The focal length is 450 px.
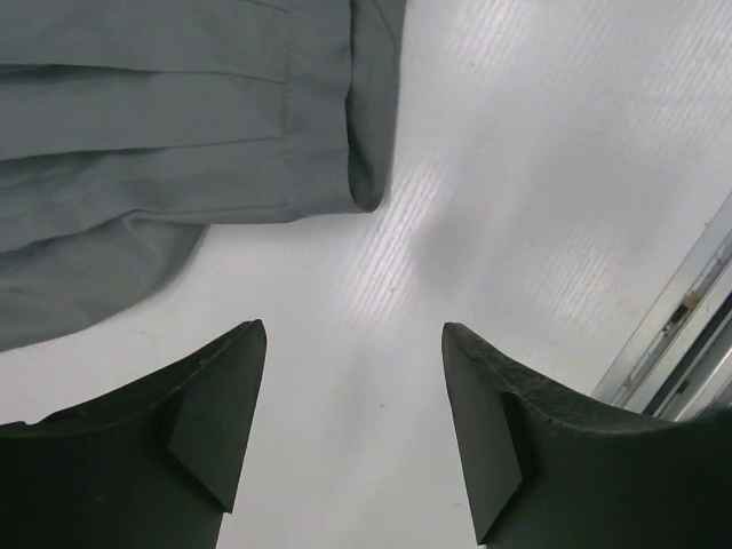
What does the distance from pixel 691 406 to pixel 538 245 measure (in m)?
0.130

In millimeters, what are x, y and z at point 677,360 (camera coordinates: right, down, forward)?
(185, 48, 266)

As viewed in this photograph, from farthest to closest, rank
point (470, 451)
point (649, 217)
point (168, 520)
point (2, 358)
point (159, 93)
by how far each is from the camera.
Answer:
point (2, 358)
point (159, 93)
point (649, 217)
point (470, 451)
point (168, 520)

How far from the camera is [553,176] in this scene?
0.813ft

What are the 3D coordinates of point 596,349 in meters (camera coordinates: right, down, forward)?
(0.133, 0.040, 0.261)

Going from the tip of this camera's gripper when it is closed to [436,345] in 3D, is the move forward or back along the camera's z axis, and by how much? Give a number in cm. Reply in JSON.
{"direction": "forward", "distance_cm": 13.4}

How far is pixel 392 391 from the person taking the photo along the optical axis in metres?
0.298

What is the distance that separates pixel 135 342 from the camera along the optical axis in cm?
34.2

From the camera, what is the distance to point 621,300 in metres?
0.252

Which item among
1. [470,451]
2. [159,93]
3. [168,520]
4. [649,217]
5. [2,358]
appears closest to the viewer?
[168,520]

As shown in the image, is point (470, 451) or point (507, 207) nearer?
point (470, 451)

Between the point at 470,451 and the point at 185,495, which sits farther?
the point at 470,451

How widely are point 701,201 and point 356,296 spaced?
0.199 m

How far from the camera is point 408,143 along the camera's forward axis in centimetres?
26.3

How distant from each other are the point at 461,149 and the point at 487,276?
0.249ft

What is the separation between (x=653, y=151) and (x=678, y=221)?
0.040 metres

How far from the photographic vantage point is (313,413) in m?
0.315

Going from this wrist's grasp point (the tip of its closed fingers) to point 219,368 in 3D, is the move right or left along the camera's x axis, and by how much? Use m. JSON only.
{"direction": "left", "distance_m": 0.030}

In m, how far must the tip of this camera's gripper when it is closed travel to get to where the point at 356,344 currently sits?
0.150

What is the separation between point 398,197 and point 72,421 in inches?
8.84

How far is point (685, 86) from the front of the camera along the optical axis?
8.84 inches

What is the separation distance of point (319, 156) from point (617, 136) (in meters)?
0.161

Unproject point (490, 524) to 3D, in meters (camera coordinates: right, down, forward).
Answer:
(0.026, 0.051, 0.094)

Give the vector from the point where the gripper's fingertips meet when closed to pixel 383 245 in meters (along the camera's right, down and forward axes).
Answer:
(0.015, -0.038, 0.130)

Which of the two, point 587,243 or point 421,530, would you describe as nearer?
point 587,243

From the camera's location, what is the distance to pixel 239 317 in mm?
315

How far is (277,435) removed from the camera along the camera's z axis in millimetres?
327
